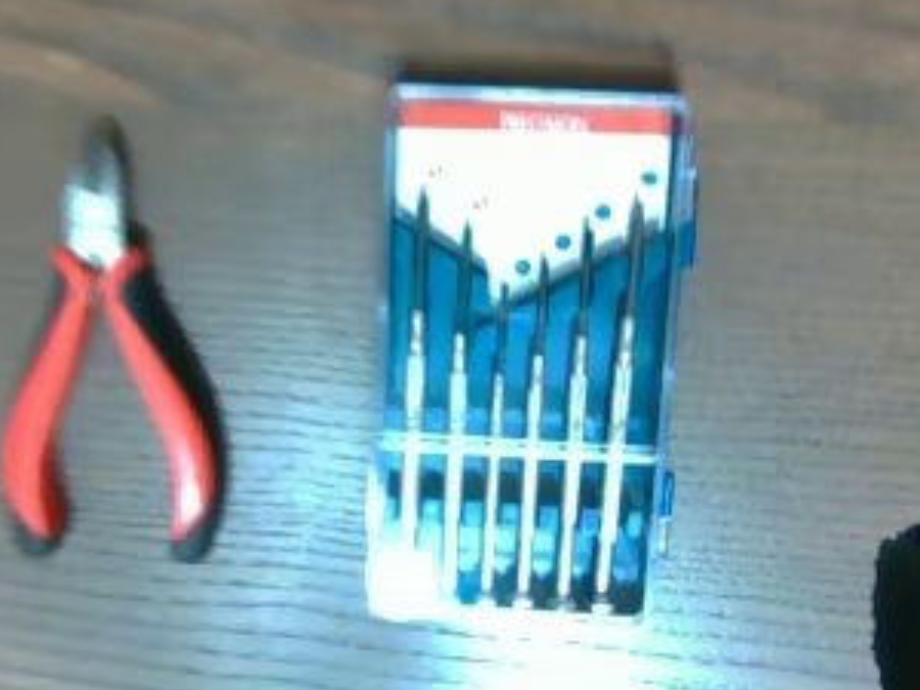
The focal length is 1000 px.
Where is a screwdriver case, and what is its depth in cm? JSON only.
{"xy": [544, 173], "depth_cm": 23.7}
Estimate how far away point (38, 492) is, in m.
0.252
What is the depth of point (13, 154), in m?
0.249
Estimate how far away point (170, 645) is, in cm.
26.7
